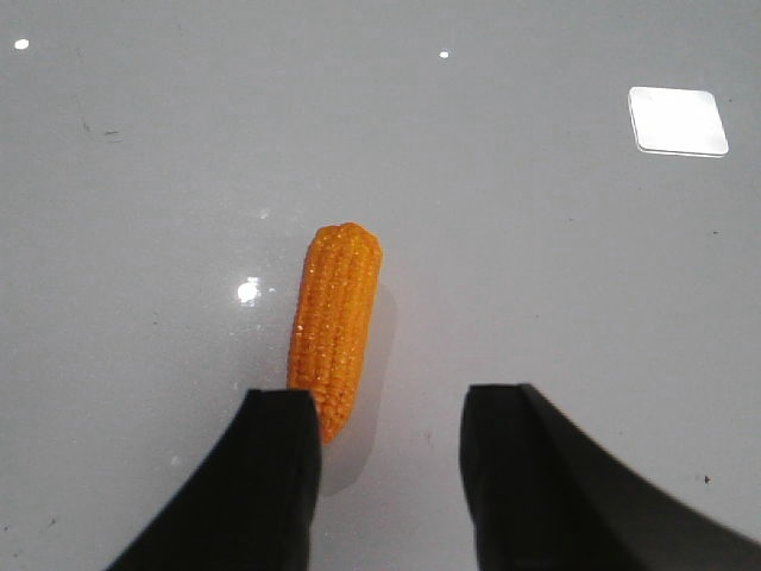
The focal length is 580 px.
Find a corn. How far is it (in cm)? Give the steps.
Pixel: (341, 264)
Endpoints: (294, 325), (367, 338)
Span in pixels = sqrt((367 - 294)^2 + (338 - 325)^2) = 74 px
Real span: about 4.2 cm
Depth = focal length * real span / span in pixels = 580 * 4.2 / 74 = 32.9 cm
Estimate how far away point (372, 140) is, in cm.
45.6
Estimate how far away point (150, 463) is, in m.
0.321
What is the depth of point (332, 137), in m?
0.457
